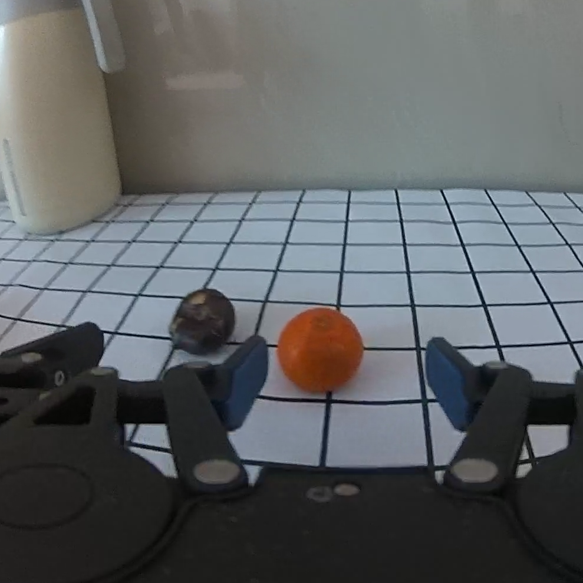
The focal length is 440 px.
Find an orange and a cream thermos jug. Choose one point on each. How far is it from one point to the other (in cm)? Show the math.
Orange: at (320, 348), depth ~ 20.5 cm
Cream thermos jug: at (49, 108), depth ~ 32.9 cm
Offset across the image ~ 32.0 cm
Depth offset = 32.9 - 20.5 = 12.4 cm
Straight-line distance = sqrt(offset across the image**2 + depth offset**2) = sqrt(32.0**2 + 12.4**2) = 34.3 cm
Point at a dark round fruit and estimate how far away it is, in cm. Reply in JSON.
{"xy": [203, 324], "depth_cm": 22.8}
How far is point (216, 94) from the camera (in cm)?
42.4
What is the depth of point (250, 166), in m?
0.459
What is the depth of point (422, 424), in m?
0.192
